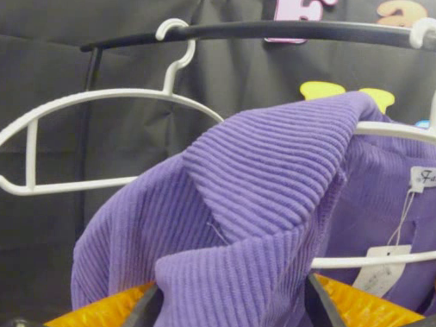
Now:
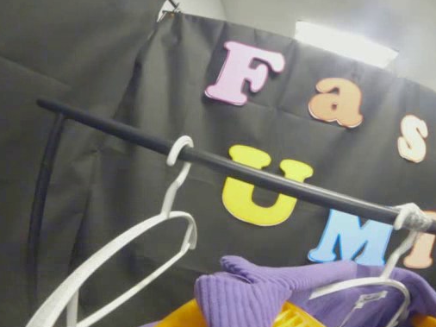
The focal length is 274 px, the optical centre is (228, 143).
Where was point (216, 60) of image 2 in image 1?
[268, 8]
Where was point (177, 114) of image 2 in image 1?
[241, 63]
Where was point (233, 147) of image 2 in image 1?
[304, 85]
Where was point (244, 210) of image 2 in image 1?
hidden
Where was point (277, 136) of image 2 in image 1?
[348, 67]
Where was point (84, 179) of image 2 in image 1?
[159, 142]
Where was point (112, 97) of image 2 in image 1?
hidden
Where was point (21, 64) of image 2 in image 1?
[75, 45]
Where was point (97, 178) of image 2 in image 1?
[175, 138]
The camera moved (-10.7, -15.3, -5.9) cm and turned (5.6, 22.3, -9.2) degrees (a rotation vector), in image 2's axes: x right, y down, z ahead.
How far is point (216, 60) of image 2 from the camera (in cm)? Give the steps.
Same point in image 1: (268, 8)
Lens distortion: too large to triangulate
Depth by eye ≈ 128.3 cm
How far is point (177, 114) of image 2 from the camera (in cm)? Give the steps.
Same point in image 1: (241, 63)
Lens distortion: too large to triangulate
Depth by eye ≈ 120.9 cm
